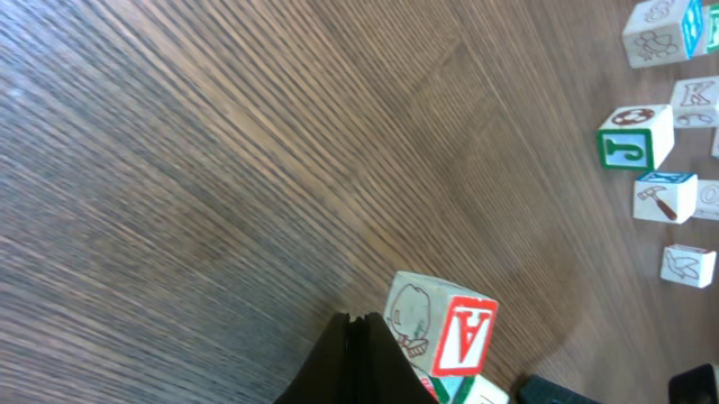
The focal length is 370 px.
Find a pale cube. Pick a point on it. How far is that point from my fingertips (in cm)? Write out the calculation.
Where the fingertips would meet: pixel (356, 331), depth ≈ 9.5 cm
Pale cube: pixel (688, 262), depth ≈ 31.7 cm
Forward = object depth - fingertip depth = 31.7 - 9.5 = 22.2 cm
Right of the fingertips ≈ 28.9 cm
Down from the fingertips ≈ 1.8 cm
Distance = √(forward² + right² + down²) = √(22.2² + 28.9² + 1.8²) = 36.5 cm
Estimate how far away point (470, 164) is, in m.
0.166
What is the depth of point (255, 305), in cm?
11.6
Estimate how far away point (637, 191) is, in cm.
27.2
